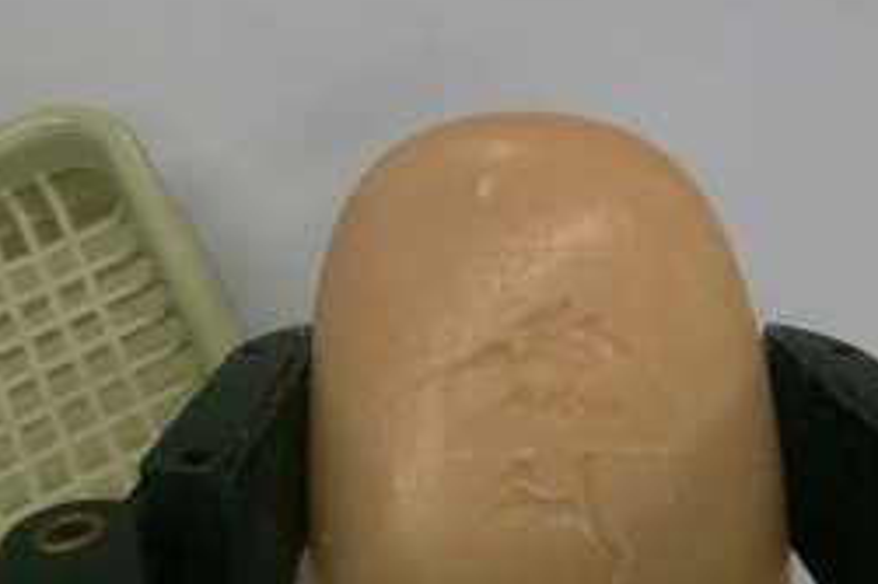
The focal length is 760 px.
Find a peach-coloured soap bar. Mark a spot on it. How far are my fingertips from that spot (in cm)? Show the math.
Where the fingertips would meet: at (523, 386), depth ≈ 11.4 cm
Peach-coloured soap bar: at (547, 519), depth ≈ 7.4 cm
Forward = object depth - fingertip depth = 7.4 - 11.4 = -4.0 cm
Right of the fingertips ≈ -0.1 cm
Down from the fingertips ≈ 1.0 cm
Straight-line distance = √(forward² + right² + down²) = √((-4.0)² + (-0.1)² + 1.0²) = 4.1 cm
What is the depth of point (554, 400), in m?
0.078
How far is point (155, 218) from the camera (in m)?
0.165
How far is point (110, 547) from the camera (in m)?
0.063
